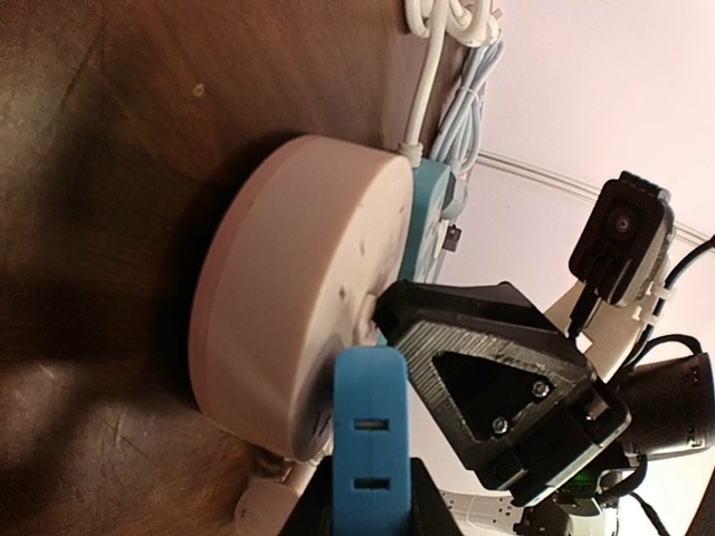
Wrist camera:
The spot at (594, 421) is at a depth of 13.1 cm.
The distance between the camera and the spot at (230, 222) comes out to 7.7 cm.
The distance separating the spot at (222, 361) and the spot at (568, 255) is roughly 91.6 cm.
